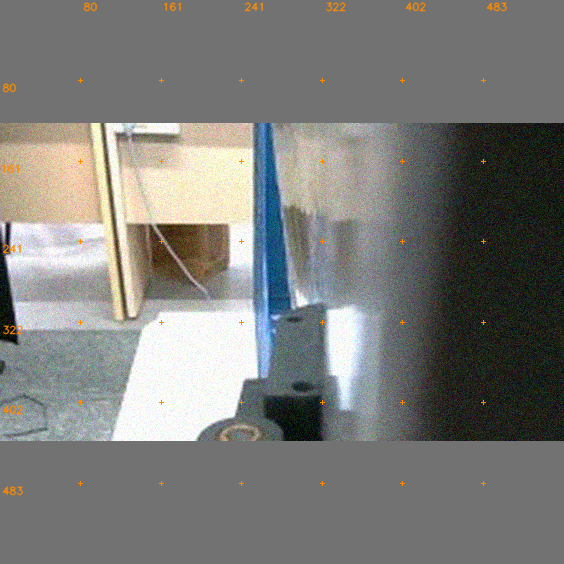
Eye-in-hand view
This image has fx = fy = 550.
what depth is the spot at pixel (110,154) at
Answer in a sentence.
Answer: The distance from the camera to the spot at pixel (110,154) comes out to 1.57 meters.
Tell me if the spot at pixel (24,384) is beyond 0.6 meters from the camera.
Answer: yes
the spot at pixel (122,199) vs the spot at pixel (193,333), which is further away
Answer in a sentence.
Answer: Of the two, the spot at pixel (122,199) and the spot at pixel (193,333), the farther is the spot at pixel (122,199).
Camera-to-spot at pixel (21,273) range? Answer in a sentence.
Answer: The scene depth at the spot at pixel (21,273) is 2.10 meters.
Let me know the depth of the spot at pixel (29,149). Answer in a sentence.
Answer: From where the picture was taken, the spot at pixel (29,149) is about 1.57 meters away.
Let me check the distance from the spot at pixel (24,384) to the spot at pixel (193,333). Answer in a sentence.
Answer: The spot at pixel (24,384) and the spot at pixel (193,333) are 1.19 meters apart.
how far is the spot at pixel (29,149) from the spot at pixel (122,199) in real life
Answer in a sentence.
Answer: The actual distance between the spot at pixel (122,199) and the spot at pixel (29,149) is close to 0.27 meters.
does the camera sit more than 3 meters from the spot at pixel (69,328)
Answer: no
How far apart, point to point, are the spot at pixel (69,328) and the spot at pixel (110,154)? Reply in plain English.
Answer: Straight-line distance, the spot at pixel (69,328) to the spot at pixel (110,154): 0.57 meters.
